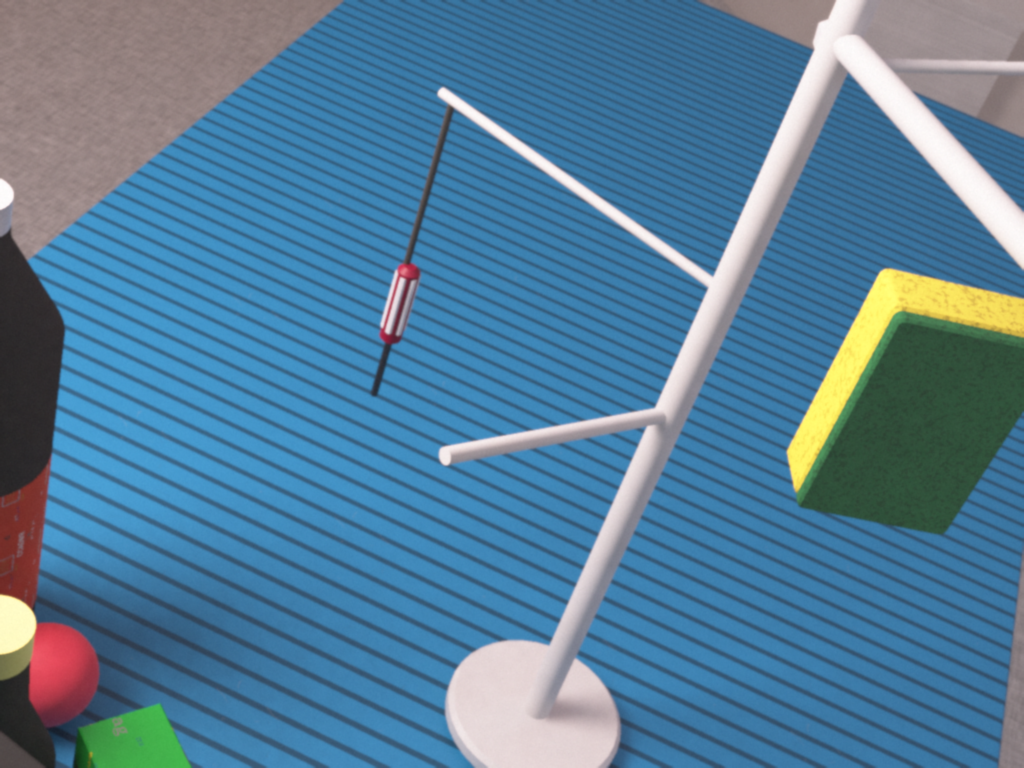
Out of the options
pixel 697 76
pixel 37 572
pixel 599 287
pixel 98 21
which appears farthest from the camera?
pixel 98 21

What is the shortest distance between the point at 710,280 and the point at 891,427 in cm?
20.8

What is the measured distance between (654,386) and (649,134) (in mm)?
402

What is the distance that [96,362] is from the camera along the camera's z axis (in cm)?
107.9

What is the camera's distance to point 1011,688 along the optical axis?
2.42m

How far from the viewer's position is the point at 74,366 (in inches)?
42.12

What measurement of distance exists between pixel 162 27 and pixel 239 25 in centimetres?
17.5

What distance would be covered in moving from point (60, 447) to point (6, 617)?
40.7 cm

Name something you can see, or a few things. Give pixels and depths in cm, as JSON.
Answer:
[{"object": "sponge", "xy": [913, 404], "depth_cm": 53.0}, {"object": "screwdriver", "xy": [396, 314], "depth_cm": 86.0}]

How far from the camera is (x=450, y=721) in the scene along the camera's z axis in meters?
0.92

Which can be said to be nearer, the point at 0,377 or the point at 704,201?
the point at 0,377

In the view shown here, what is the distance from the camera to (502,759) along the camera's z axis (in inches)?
35.40

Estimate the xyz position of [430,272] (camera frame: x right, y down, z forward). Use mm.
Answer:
(-68, -92, 1267)

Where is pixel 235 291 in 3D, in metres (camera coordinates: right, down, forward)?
(-0.214, -0.071, 1.179)

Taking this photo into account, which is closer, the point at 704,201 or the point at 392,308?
the point at 392,308

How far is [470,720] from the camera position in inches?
36.00

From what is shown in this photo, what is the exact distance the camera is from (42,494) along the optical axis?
2.612 feet

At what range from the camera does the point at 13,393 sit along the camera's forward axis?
71.9 cm
